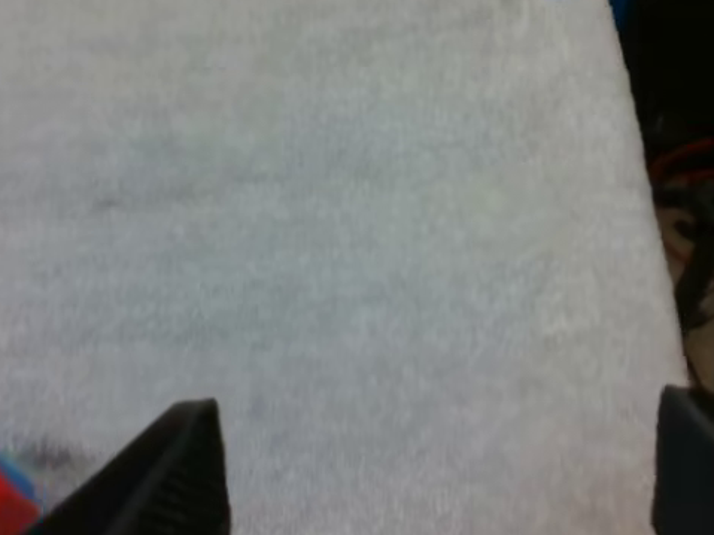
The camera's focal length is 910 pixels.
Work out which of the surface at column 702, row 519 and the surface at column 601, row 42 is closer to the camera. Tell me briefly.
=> The surface at column 702, row 519 is nearer.
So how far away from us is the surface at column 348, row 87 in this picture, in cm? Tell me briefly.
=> Estimated at 53.6 centimetres.
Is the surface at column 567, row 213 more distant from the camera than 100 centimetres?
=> No.
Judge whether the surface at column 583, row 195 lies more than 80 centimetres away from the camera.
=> No.
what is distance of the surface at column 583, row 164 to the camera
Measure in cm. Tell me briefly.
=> Close to 50.3 centimetres.
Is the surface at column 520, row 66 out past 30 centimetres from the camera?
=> Yes.
